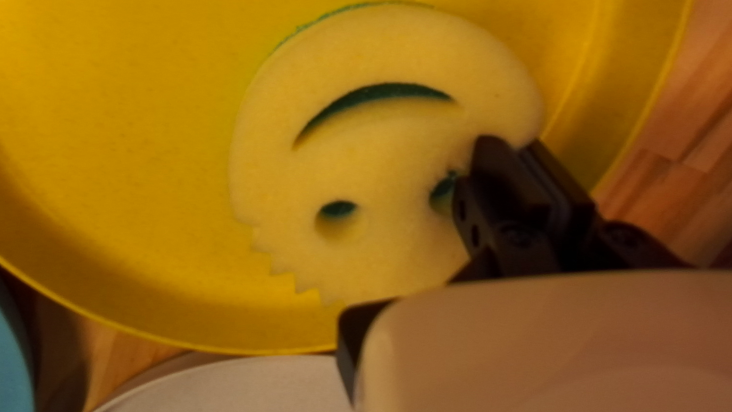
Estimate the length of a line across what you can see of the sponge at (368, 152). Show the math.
Physical size: about 9.6 cm
Opposite edges: (295, 282), (448, 13)
Size in pixels = sqrt((448 - 295)^2 + (282 - 13)^2) = 309 px
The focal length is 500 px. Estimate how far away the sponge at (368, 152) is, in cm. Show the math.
Depth = focal length * physical size / size in pixels = 500 * 9.6 / 309 = 15.5 cm
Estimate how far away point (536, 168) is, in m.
0.131
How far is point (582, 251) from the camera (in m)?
0.113
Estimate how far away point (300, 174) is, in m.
0.151
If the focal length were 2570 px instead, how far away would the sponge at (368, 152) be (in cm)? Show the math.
Depth = focal length * physical size / size in pixels = 2570 * 9.6 / 309 = 79.8 cm
